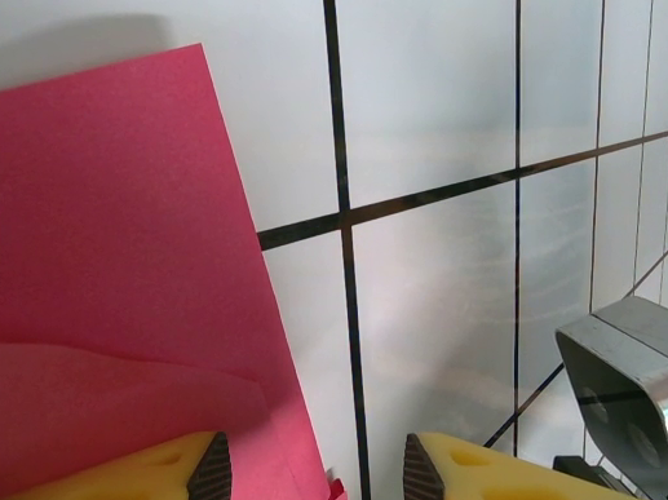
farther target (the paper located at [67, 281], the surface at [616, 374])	The surface at [616, 374].
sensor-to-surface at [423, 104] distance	14.2 centimetres.
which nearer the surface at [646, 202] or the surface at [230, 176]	The surface at [230, 176].
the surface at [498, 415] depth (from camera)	20.0 centimetres.
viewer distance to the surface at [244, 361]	9.5 centimetres.
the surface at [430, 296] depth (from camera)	15.4 centimetres.
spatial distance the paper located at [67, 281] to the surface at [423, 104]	10.4 centimetres.
